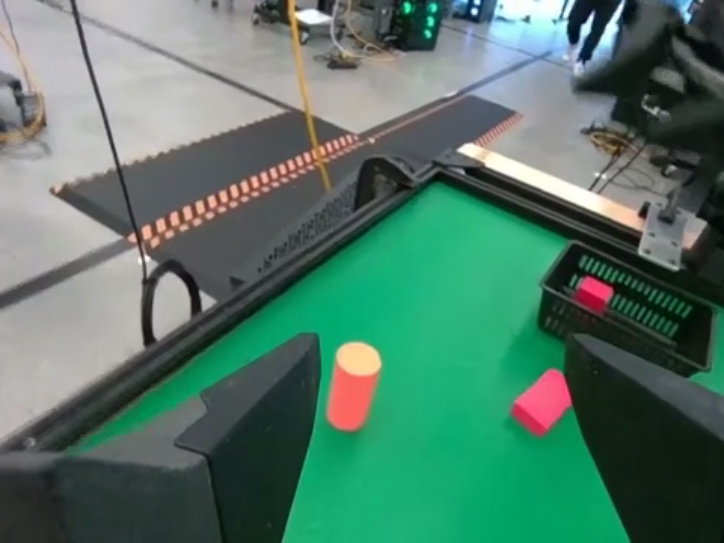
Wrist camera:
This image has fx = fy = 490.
If the gripper is at the image centre, which way, right or left, must it move in the image to get away from the salmon-pink block located at (542, 404)?
left
If the gripper was sweeping leftward in the camera view to line up with the salmon-pink block located at (542, 404) and stopped now, which describes its error, stopped short or overshot?
overshot
